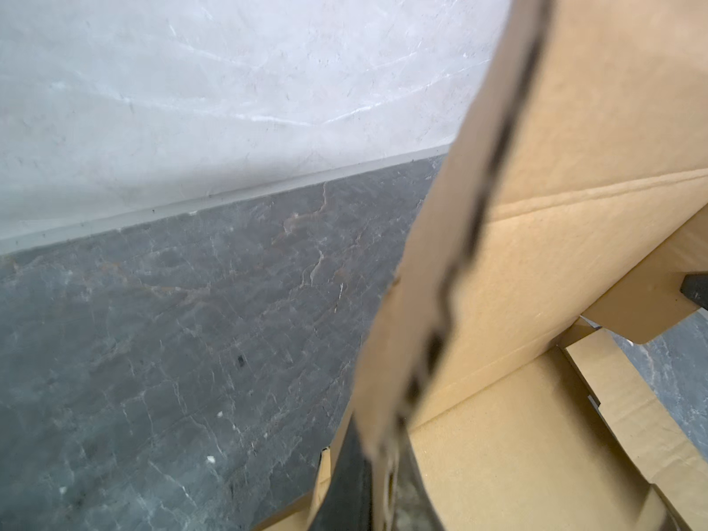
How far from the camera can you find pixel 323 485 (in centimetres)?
11.4

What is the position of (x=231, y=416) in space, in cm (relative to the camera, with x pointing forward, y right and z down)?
(23.7, -9.1, 10.5)

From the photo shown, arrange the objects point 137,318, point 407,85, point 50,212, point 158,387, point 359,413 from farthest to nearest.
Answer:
point 407,85 > point 50,212 > point 137,318 > point 158,387 > point 359,413

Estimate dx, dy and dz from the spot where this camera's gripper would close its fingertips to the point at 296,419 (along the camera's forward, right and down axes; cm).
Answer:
(14.8, -5.1, 6.6)

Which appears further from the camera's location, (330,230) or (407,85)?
(407,85)

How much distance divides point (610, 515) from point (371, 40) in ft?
1.609

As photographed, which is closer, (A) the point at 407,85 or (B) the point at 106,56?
(B) the point at 106,56

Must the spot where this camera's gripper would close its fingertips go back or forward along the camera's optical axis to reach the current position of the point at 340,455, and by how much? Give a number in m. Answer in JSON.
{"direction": "back", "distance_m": 0.021}

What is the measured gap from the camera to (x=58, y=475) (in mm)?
204

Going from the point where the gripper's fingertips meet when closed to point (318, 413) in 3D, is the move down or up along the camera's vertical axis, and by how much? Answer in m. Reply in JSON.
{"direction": "down", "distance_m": 0.065}

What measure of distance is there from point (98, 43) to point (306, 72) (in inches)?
6.89

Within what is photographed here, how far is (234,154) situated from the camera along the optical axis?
1.169 feet

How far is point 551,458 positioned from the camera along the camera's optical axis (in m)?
0.251

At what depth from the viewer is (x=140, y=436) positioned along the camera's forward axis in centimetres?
22.2

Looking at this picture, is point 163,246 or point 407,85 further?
point 407,85

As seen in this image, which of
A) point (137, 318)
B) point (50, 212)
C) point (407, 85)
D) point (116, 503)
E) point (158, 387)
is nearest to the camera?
point (116, 503)

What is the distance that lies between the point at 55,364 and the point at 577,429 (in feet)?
1.410

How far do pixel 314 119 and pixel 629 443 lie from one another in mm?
452

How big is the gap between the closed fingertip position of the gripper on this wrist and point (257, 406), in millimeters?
177

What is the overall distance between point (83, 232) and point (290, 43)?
0.262 meters

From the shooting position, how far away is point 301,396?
253 millimetres

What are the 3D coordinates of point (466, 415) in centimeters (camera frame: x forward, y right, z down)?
(25.6, 9.8, 12.1)

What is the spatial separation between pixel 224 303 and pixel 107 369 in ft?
0.289

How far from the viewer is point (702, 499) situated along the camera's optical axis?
0.758 ft

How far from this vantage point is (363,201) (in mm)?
405

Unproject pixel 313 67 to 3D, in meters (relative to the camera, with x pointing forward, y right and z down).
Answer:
(0.328, -0.044, -0.208)

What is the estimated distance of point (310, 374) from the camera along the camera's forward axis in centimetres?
26.5
